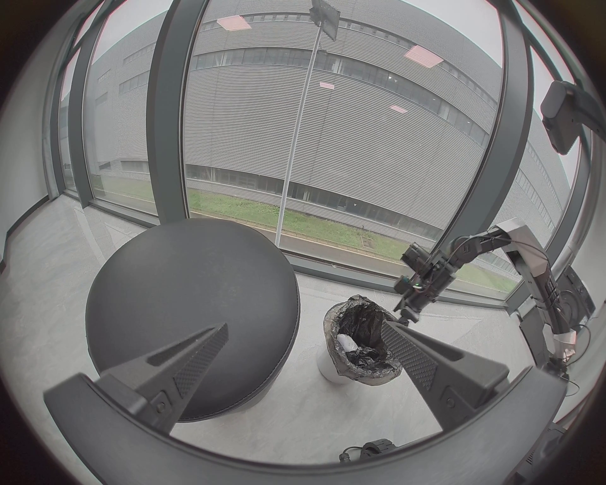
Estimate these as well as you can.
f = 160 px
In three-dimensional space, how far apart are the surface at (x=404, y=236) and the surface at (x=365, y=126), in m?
0.549 m.
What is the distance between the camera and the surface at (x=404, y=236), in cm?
75.4 cm.
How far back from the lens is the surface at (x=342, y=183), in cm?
65.4 cm.
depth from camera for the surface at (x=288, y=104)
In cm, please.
49.1 cm.
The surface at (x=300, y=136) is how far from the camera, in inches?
22.2 in.
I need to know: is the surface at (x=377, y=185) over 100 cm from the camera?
No.
